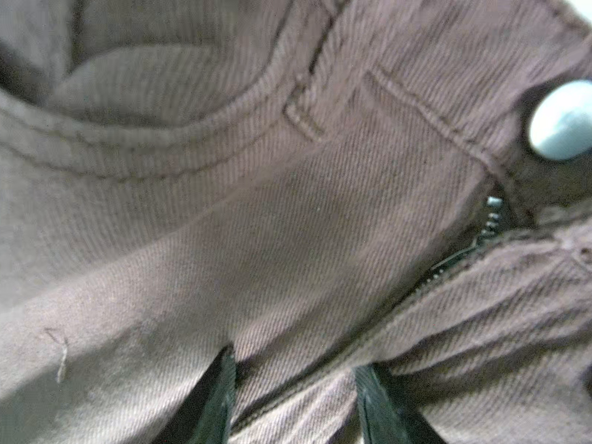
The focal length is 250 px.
The photo places pixel 244,217 at a depth of 86mm.
The Euclidean distance from pixel 520,50 to pixel 184,195 measures 100mm.
The camera is separated from pixel 307,255 by 84mm.
From the viewpoint of this photo, pixel 520,50 is 64mm away.
Measured point to point, pixel 396,312 and pixel 307,255 are 34mm apart.
Pixel 497,40 sits 64mm from the camera.
